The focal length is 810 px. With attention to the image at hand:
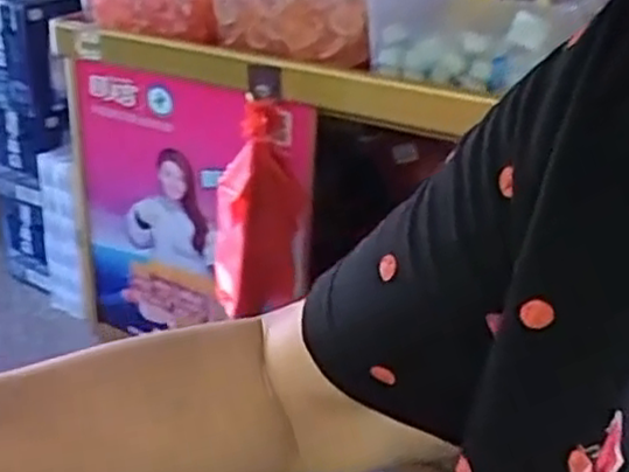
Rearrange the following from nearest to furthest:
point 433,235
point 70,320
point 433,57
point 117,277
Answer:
point 433,235
point 433,57
point 117,277
point 70,320

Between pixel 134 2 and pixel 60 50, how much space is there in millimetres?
204

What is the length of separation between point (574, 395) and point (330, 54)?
1210 millimetres

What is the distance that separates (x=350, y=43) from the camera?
4.662ft

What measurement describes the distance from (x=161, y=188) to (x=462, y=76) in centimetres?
67.3

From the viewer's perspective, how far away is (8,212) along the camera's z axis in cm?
203.5

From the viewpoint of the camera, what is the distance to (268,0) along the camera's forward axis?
1484 millimetres

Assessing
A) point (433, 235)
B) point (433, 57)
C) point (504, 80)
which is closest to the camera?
point (433, 235)

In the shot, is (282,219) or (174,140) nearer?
(282,219)

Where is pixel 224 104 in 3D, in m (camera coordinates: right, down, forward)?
(-0.172, -0.251, 1.549)

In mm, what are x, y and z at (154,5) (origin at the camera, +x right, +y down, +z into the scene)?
(-302, -438, 1512)

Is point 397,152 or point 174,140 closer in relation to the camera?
point 174,140

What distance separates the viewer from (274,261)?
1.454m

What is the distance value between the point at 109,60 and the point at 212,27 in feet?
0.782

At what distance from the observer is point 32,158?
6.309 feet

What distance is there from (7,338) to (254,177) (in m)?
0.903

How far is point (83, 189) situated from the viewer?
5.730 feet

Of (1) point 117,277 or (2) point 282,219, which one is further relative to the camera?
(1) point 117,277

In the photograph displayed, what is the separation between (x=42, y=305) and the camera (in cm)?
207.8

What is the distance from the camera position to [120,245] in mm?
1765

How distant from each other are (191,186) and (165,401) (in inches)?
49.45

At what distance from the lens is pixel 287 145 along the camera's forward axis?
56.76 inches

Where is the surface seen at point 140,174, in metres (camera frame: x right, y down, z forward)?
(-0.365, -0.129, 1.679)
